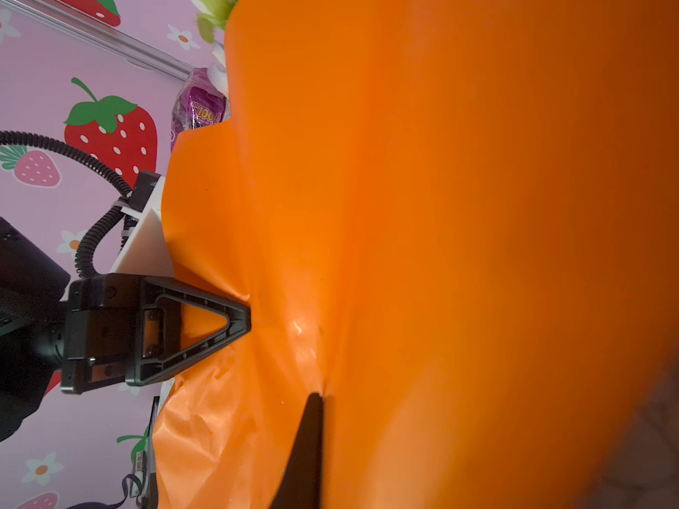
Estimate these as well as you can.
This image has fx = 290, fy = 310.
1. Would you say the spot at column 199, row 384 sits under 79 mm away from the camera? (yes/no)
no
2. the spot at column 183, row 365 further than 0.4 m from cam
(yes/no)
no
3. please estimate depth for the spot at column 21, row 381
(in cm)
It's roughly 20.9 cm from the lens.
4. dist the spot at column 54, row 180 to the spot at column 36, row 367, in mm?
About 522 mm, straight-line.
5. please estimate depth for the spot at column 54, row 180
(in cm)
Approximately 54.4 cm.
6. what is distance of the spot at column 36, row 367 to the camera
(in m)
0.216 m.
